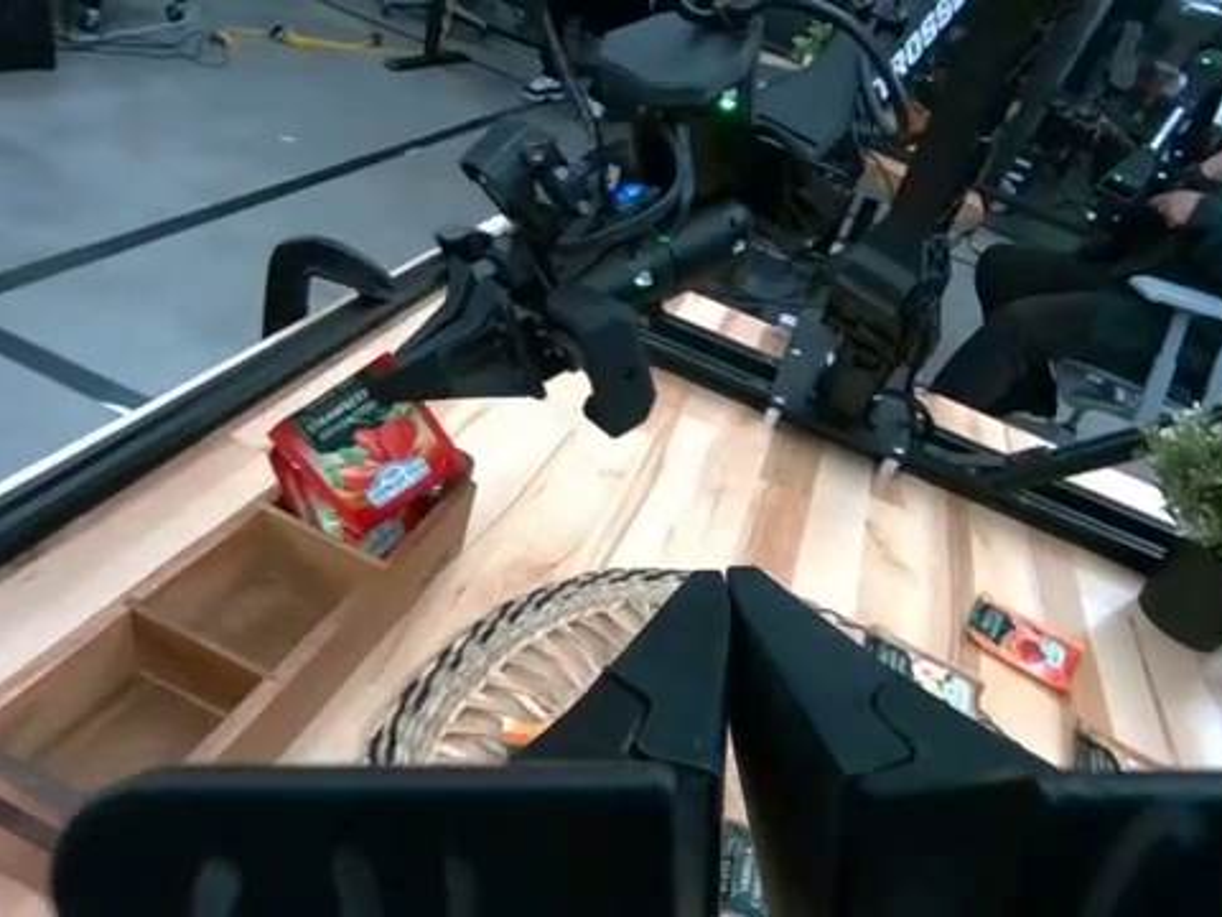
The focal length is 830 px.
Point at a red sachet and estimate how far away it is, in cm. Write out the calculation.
Location: (365, 469)
Edges: (308, 406), (419, 521)
Span in pixels = √((419 - 308)² + (521 - 406)²) = 160 px
Real span ≈ 8.0 cm
Depth = focal length · real span / span in pixels = 830 · 8.0 / 160 = 41.5 cm
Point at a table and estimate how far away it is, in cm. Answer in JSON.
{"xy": [854, 556], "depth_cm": 59.3}
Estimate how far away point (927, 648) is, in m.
0.54
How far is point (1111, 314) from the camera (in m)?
2.02
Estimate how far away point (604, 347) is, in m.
0.34
